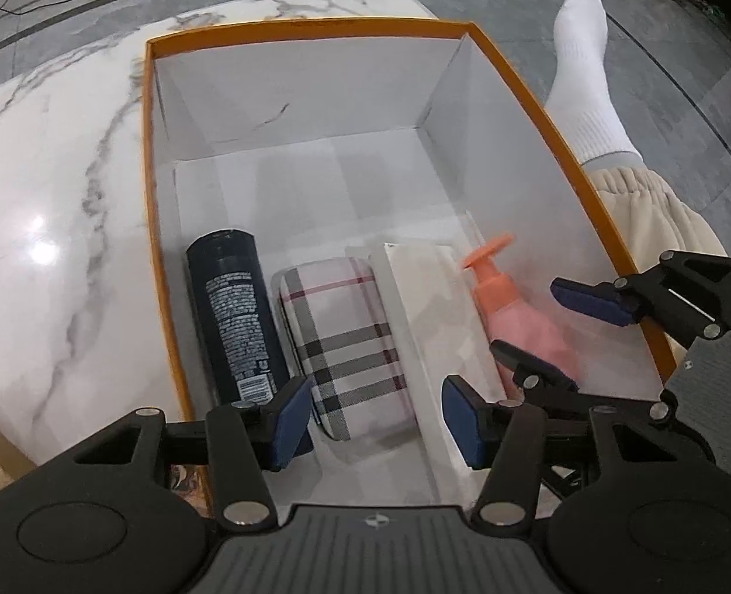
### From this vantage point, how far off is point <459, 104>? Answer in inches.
11.6 in

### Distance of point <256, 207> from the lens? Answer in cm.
29.2 cm

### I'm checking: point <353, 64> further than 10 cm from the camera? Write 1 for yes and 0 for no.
1

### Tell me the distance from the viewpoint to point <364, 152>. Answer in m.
0.329 m

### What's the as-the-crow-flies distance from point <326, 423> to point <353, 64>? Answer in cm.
22.4 cm

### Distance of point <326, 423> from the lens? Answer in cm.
23.2 cm

